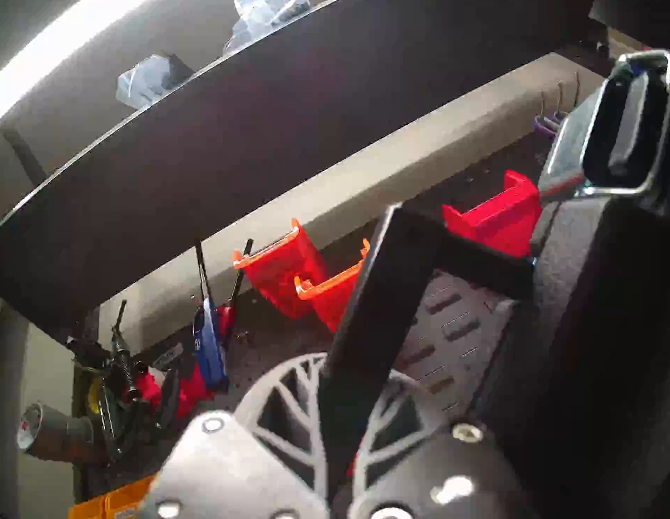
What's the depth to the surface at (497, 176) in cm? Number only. 59.8
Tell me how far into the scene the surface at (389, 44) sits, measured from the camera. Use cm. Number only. 59.4
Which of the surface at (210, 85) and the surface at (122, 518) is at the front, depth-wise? surface at (122, 518)
